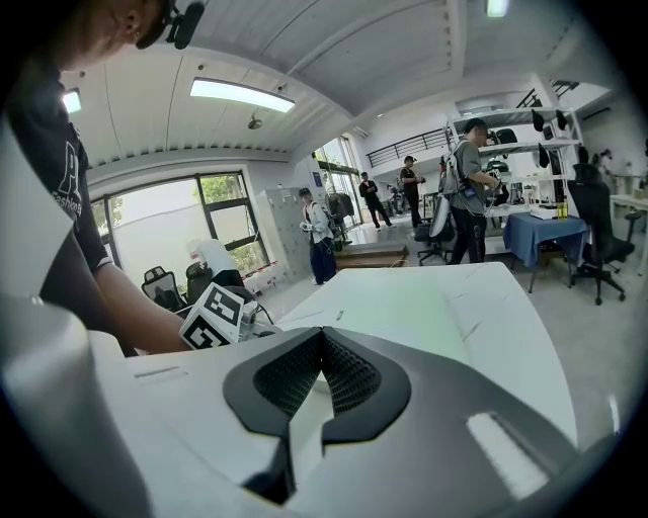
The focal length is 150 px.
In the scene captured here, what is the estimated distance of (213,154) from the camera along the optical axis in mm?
2100

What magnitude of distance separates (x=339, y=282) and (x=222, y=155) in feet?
10.41

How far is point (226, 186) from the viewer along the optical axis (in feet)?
8.88

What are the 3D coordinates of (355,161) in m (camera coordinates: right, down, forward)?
(1.249, -3.725, 5.497)

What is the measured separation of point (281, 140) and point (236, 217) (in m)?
1.90

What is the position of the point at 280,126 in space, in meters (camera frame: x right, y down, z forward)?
(-0.797, -2.350, 2.281)

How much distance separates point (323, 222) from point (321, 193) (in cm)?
261.1

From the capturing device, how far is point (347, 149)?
532.7cm

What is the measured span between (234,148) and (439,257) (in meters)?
4.18

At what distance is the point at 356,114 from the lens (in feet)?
6.97

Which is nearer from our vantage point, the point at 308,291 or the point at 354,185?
the point at 308,291

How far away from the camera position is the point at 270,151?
3032 millimetres

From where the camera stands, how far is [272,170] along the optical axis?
3.22m

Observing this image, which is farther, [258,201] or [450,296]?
[258,201]

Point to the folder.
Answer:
(405, 298)

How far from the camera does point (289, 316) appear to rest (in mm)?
508

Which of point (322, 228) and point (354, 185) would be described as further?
point (354, 185)

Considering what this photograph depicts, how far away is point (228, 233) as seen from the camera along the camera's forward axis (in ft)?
9.02
